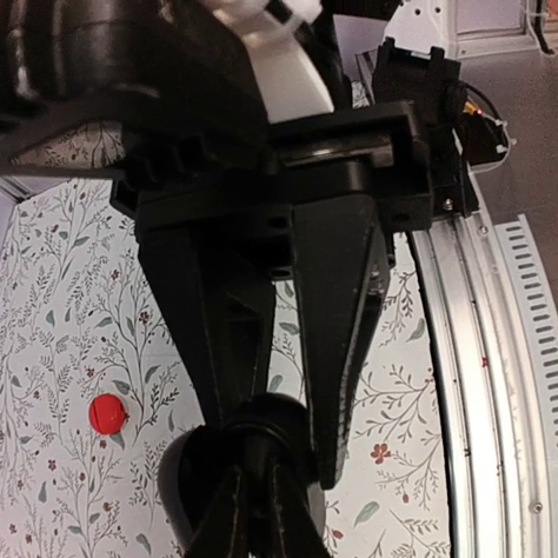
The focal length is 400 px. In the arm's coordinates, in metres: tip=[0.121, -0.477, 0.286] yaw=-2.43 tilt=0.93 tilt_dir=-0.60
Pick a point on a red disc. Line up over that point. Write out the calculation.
Red disc: at (107, 409)
Spot straight below the gripper: (258, 480)
Offset right in the picture ~ -0.279 m
Offset up in the picture ~ 0.053 m
Picture right, in the arm's axes = (cos(yaw), sin(yaw)) = (cos(-2.43), sin(-2.43)) = (-0.757, -0.653)
Picture up, in the arm's axes = (-sin(yaw), cos(yaw)) = (0.653, -0.757)
Move = offset right * picture right + offset up * picture up = -0.279 * (-0.757, -0.653) + 0.053 * (0.653, -0.757) = (0.246, 0.142) m
Goal = tip + move = (0.121, -0.477) + (0.246, 0.142) = (0.367, -0.335) m
Length of the move = sqrt(0.246**2 + 0.142**2) = 0.284 m
Lined up before moving (within 0.02 m)? 0.284 >= 0.02, so no
